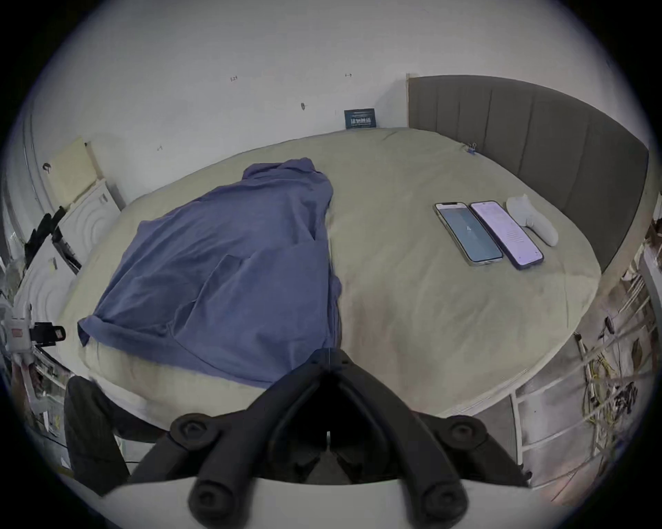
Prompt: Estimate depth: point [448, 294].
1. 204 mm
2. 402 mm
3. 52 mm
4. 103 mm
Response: 1

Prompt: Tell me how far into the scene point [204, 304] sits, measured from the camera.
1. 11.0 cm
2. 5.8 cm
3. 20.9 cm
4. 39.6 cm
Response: 3

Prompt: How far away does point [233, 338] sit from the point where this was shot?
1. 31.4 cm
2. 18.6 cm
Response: 2

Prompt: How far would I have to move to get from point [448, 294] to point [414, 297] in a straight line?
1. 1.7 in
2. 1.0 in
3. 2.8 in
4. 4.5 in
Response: 1

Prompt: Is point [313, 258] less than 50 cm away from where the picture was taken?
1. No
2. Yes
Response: 2

